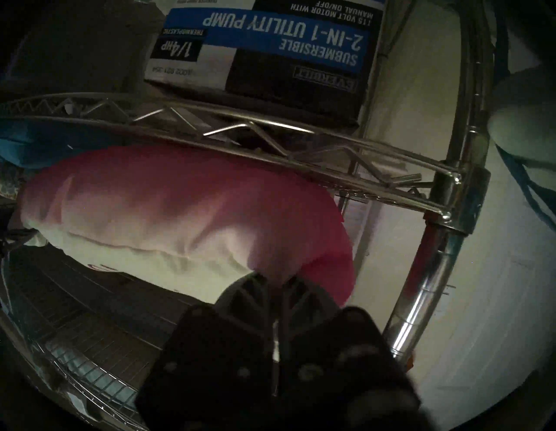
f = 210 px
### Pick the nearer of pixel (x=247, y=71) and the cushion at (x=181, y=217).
Closer: the cushion at (x=181, y=217)

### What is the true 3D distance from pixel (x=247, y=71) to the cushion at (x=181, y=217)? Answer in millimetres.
About 129mm, straight-line.

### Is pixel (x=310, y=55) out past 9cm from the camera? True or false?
True

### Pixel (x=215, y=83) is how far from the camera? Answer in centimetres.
16.7cm.

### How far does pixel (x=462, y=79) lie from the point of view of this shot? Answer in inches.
Maybe 4.5in.

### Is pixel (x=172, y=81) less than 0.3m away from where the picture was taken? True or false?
True

